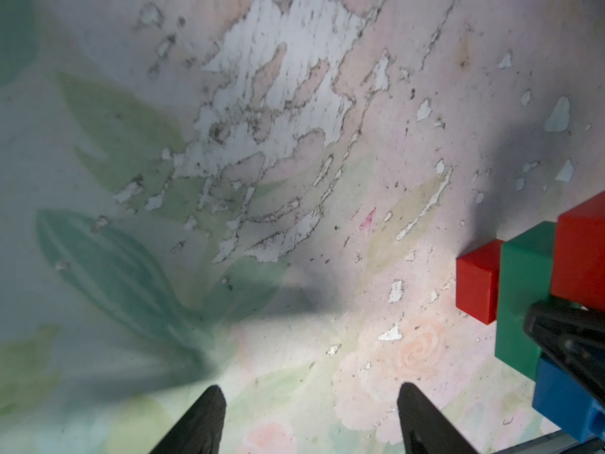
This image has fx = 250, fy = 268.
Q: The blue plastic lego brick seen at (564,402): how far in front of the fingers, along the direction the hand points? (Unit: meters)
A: 0.011 meters.
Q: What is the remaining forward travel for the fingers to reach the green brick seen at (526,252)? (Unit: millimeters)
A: 37 millimeters.
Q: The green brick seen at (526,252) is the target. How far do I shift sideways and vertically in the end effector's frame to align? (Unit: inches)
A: Right 3.8 inches; up 1.3 inches.
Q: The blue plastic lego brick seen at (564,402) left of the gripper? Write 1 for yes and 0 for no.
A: 0
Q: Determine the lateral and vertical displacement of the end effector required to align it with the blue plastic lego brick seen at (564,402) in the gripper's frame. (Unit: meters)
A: Right 0.117 meters; down 0.026 meters.
